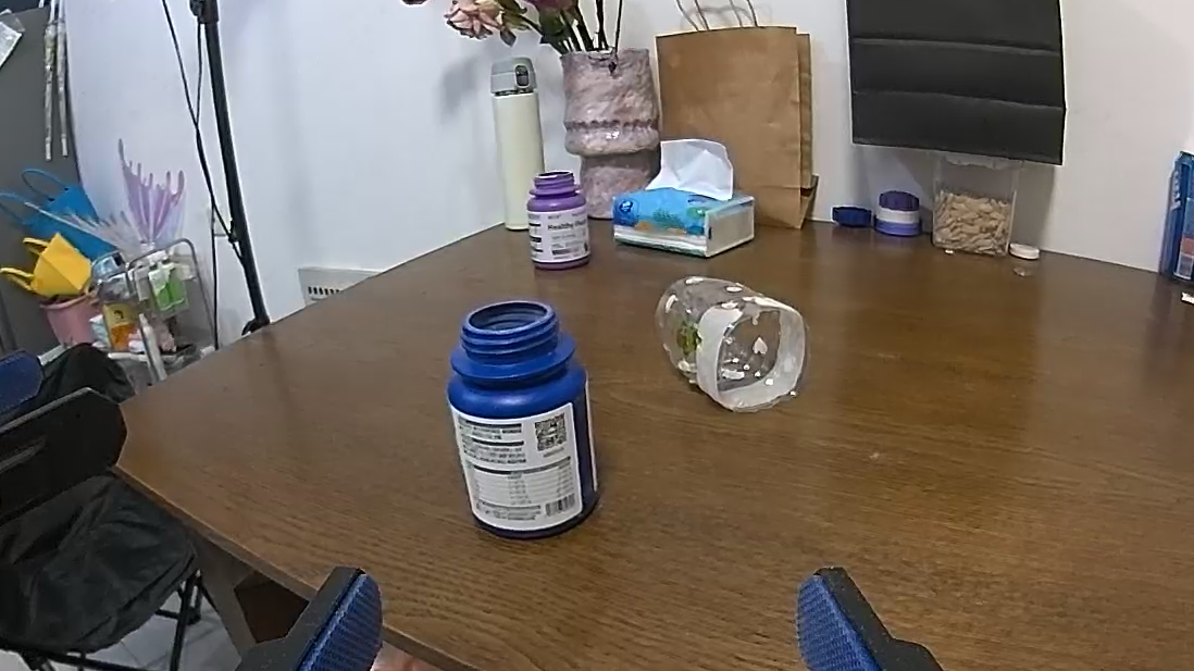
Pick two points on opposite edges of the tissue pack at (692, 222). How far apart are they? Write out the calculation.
Actual size ≈ 16.1 cm
Endpoints: (613, 215), (753, 228)
Apparent size = √((753 - 613)² + (228 - 215)²) = 141 px
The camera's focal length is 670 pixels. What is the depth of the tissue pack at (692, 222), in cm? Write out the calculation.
Distance from the camera = focal length × actual size / apparent size = 670 × 16.1 / 141 = 76.5 cm
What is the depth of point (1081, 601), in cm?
22.1
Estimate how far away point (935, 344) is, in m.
0.47
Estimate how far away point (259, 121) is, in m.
1.36
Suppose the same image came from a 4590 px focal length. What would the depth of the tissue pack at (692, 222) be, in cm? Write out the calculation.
Distance from the camera = focal length × actual size / apparent size = 4590 × 16.1 / 141 = 524.1 cm
